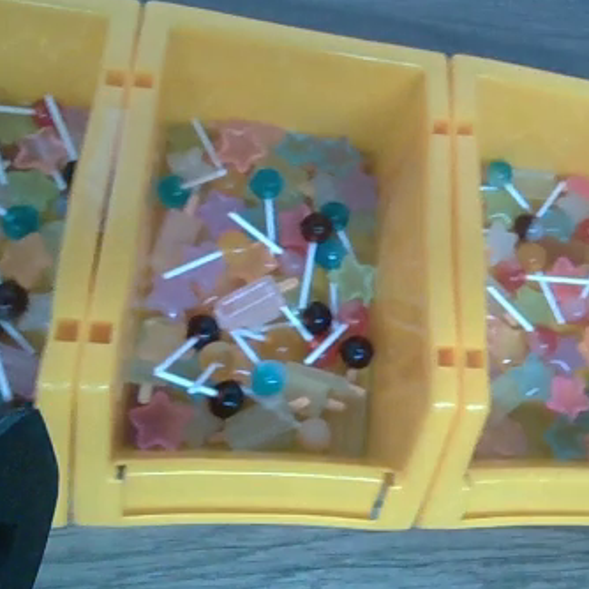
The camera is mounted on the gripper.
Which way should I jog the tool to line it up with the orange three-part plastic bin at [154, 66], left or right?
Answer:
left
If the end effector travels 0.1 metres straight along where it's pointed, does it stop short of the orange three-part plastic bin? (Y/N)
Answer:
Y
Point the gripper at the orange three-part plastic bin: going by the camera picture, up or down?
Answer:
up
